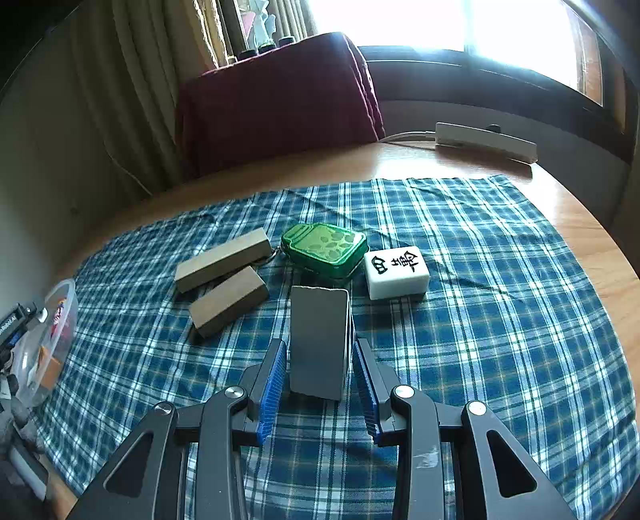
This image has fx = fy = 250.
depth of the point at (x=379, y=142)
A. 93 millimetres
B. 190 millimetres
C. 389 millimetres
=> C.
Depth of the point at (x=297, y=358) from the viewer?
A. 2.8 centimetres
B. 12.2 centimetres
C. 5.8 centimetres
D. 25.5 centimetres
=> B.
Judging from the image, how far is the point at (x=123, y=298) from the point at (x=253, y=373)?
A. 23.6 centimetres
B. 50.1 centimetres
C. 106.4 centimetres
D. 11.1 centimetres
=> A.
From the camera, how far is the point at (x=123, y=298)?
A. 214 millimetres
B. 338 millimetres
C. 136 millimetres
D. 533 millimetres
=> A.
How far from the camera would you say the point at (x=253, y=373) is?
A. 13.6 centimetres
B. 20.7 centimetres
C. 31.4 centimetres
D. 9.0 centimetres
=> D.
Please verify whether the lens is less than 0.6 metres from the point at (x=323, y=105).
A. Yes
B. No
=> A.
